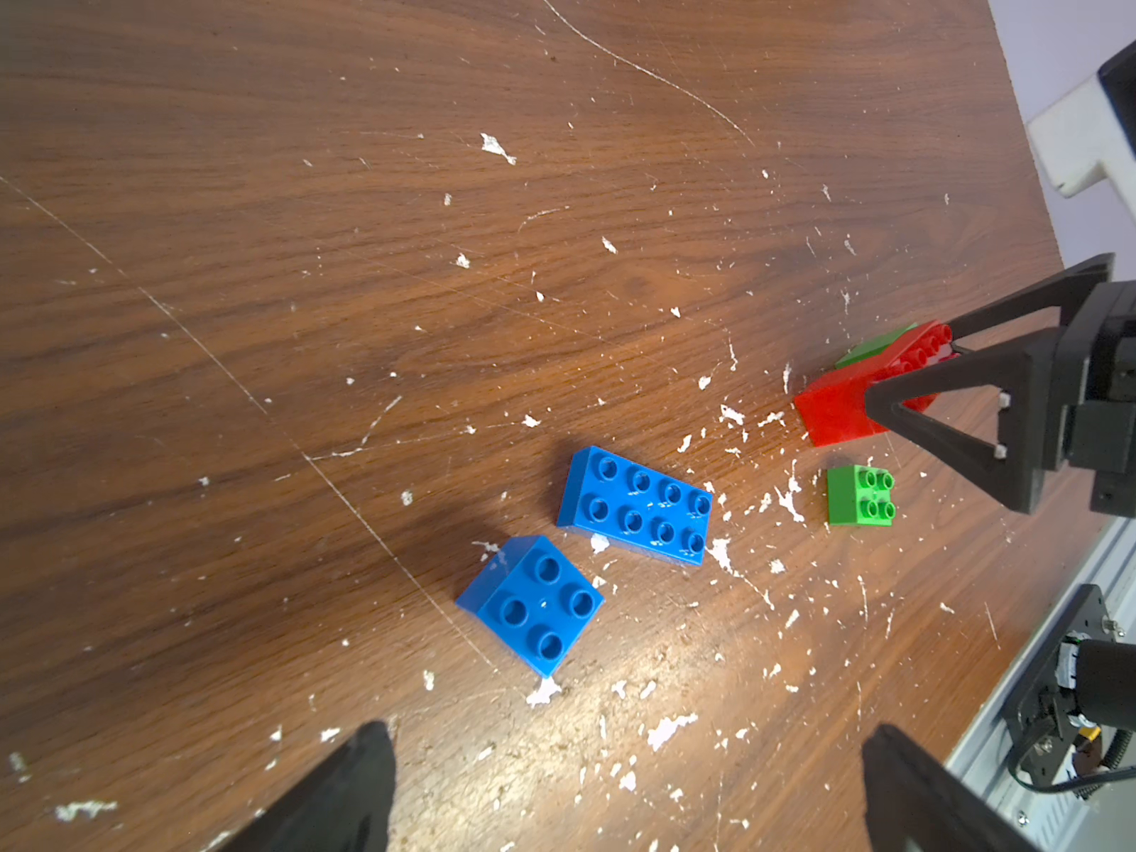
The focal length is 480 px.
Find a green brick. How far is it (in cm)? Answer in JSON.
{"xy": [857, 486], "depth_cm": 27.4}
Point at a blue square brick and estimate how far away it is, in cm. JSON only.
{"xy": [530, 596], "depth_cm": 15.3}
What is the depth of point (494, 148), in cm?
20.9
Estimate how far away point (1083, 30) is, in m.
0.489
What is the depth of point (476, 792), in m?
0.172
